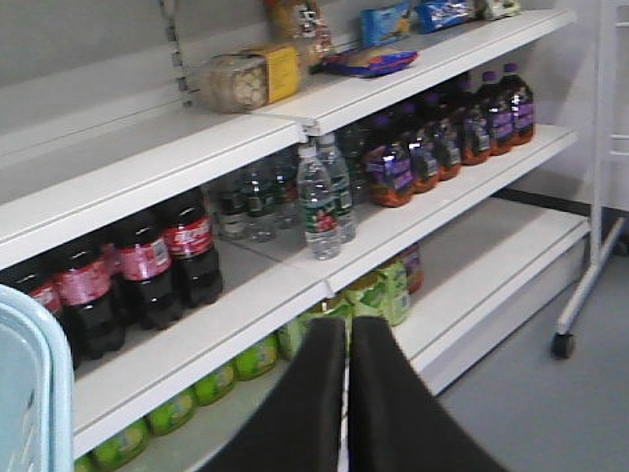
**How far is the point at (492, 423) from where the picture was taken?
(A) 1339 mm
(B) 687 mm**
A

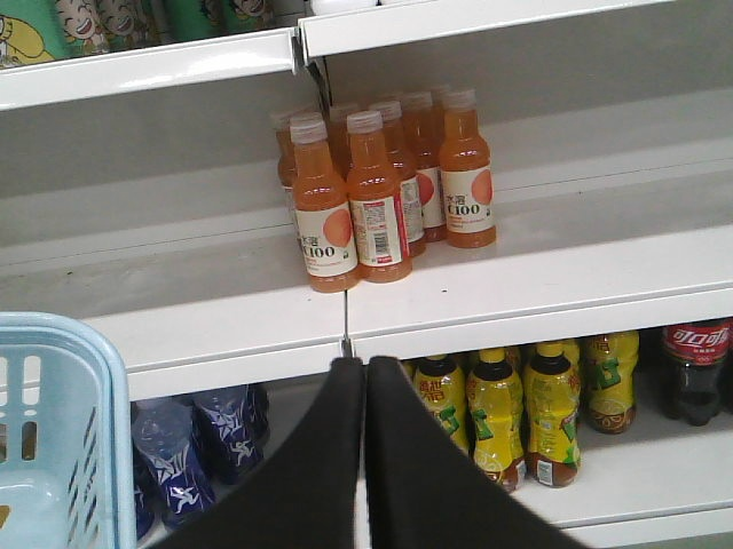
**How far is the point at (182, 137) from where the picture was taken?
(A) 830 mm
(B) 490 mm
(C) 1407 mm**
A

